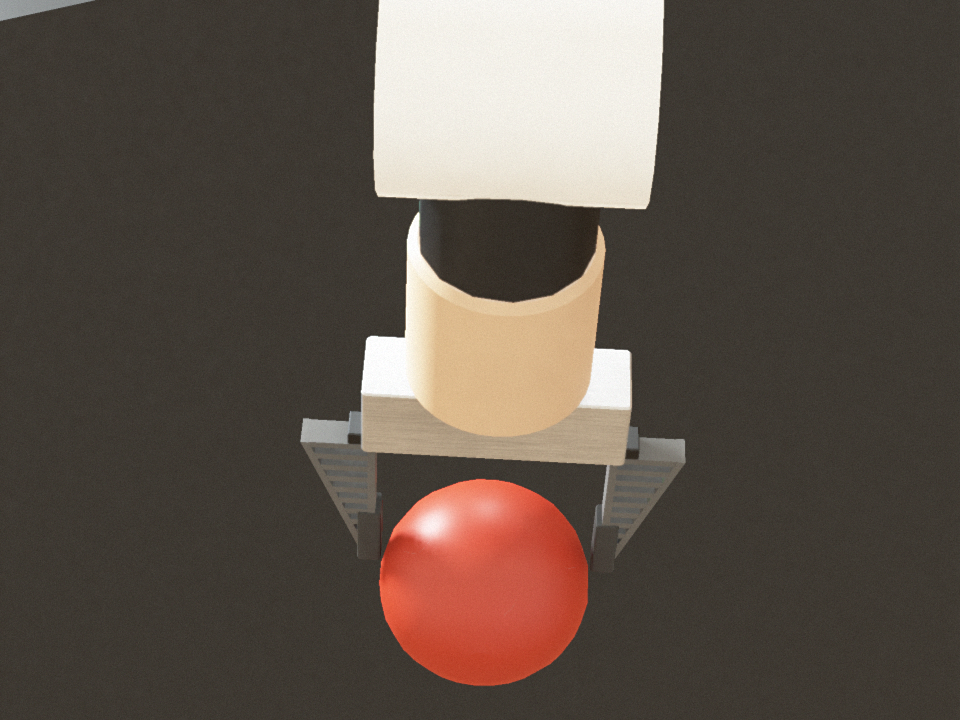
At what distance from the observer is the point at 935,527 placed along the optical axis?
1711 mm

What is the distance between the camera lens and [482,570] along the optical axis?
848 millimetres

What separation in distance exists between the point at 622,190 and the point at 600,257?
68mm

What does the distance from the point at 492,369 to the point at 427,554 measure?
0.13 m

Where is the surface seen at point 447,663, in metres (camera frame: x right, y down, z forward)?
(-0.013, 0.117, 0.867)

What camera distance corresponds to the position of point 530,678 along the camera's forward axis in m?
1.66

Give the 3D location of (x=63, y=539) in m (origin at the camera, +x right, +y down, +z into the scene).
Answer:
(-0.247, 0.107, 1.339)

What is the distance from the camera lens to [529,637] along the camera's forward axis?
33.75 inches

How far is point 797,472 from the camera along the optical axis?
158.2 cm

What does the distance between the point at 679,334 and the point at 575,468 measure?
0.13 metres

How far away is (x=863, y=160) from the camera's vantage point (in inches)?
53.22

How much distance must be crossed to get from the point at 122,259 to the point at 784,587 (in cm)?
69.4

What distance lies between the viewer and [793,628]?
1.75m

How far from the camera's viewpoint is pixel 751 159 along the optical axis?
51.70 inches

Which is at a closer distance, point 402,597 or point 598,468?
point 402,597

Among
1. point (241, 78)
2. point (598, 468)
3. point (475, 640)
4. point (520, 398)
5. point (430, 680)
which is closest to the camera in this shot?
point (520, 398)

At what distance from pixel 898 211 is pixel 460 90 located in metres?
0.78

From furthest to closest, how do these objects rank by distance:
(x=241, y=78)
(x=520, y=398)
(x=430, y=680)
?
(x=430, y=680) > (x=241, y=78) > (x=520, y=398)

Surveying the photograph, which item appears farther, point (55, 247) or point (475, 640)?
point (55, 247)

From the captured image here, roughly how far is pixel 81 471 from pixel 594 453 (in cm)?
55.7

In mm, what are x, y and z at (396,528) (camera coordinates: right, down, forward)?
(-33, 66, 884)

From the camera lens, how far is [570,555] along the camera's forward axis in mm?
867

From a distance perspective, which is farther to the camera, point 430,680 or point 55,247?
point 430,680
